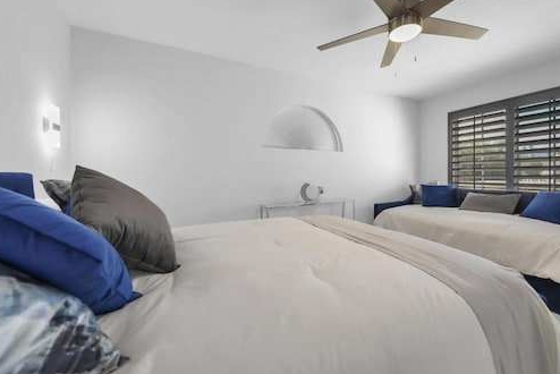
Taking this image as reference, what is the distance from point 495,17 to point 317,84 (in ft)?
6.97

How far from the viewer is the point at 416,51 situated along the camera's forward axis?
2.74 m

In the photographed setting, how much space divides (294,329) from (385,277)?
421 mm

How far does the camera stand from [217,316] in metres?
0.72

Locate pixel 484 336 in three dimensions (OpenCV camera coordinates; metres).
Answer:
(0.60, 0.44, 0.75)

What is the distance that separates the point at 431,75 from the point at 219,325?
3959 mm

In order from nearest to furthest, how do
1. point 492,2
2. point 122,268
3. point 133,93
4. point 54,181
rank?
1. point 122,268
2. point 54,181
3. point 492,2
4. point 133,93

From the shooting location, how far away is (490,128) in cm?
354

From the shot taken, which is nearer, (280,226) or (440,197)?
(280,226)

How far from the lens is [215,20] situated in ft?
7.80

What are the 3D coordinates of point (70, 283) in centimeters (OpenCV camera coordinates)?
(-45, 21, 63)

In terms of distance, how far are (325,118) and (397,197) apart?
191 centimetres

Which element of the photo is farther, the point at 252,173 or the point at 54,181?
the point at 252,173

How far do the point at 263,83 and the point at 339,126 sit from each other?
51.9 inches

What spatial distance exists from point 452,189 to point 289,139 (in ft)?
8.23

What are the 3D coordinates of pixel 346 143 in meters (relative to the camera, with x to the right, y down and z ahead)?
(1.04, -0.68, 4.02)

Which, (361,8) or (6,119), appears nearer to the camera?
(6,119)

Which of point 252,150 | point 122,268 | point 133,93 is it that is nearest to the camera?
point 122,268

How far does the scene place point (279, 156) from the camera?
3.58m

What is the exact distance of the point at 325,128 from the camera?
165 inches

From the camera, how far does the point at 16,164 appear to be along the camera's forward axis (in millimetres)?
1752

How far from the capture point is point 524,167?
3.16 m

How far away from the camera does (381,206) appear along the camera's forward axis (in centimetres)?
396
